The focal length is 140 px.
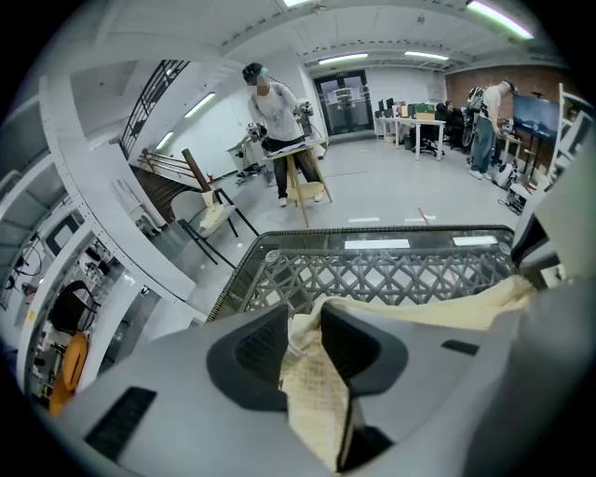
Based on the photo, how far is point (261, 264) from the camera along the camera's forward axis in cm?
28.6

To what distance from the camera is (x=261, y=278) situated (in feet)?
0.86

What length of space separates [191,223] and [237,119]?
3.73 metres

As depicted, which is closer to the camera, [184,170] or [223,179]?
[184,170]

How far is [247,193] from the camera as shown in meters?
2.25

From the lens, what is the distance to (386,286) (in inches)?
7.26

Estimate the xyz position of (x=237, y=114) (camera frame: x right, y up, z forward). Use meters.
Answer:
(-1.735, 3.350, 2.919)

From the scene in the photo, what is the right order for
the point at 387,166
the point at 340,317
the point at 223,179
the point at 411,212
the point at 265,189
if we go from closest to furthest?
1. the point at 340,317
2. the point at 411,212
3. the point at 387,166
4. the point at 265,189
5. the point at 223,179

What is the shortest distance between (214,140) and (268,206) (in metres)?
3.59

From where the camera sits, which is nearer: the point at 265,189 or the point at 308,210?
the point at 308,210

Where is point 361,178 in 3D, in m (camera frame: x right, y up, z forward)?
(0.932, 0.891, 1.960)

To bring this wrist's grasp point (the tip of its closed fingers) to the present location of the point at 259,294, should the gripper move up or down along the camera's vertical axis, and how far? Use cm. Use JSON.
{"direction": "down", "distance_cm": 5.1}

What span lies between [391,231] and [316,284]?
0.574 feet

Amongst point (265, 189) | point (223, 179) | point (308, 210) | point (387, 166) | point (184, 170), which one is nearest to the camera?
point (308, 210)

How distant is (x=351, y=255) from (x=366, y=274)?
1.74 inches

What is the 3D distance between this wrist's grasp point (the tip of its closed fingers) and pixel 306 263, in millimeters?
150

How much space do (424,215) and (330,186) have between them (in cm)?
130.2

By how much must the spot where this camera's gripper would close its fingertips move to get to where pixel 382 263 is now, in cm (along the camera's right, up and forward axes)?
(12.8, 0.9, 10.3)

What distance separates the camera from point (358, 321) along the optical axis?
0.07m

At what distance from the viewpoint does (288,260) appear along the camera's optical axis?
0.903 ft

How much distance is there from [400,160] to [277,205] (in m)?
2.44

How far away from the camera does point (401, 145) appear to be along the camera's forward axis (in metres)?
2.92

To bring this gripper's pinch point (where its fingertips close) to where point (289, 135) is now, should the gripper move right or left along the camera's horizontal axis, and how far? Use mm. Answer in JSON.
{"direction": "left", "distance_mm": 131}

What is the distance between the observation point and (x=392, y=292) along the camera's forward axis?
17.6 cm

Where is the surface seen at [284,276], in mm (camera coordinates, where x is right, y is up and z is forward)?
(-30, -73, 252)

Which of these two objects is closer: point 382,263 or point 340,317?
point 340,317

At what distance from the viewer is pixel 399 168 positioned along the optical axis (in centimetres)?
192.5
